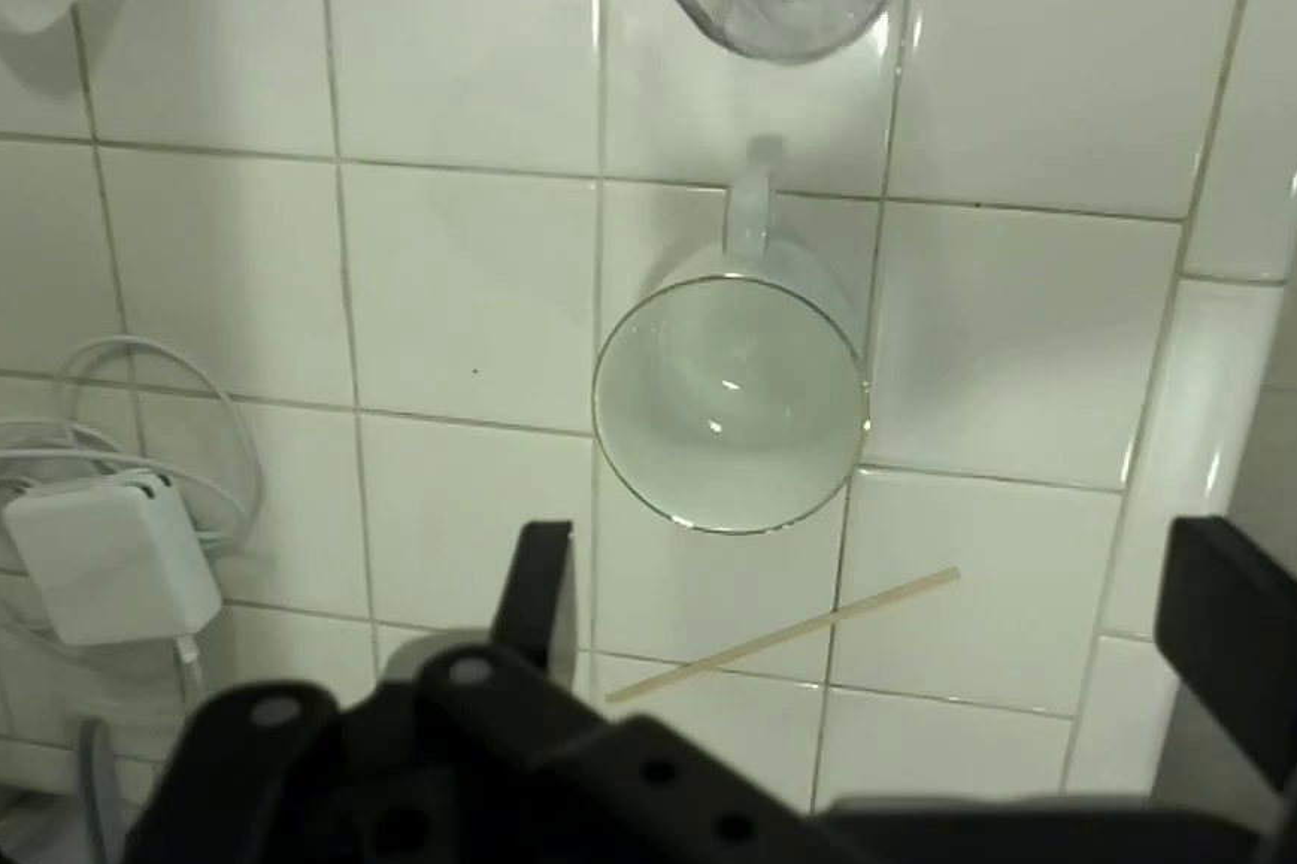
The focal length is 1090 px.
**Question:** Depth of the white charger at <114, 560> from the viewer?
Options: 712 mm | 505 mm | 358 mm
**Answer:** 505 mm

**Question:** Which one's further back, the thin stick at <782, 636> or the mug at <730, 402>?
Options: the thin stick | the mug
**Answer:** the thin stick

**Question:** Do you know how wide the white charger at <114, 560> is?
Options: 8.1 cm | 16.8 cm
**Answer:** 8.1 cm

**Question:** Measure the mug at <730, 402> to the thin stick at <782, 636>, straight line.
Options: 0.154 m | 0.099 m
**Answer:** 0.154 m

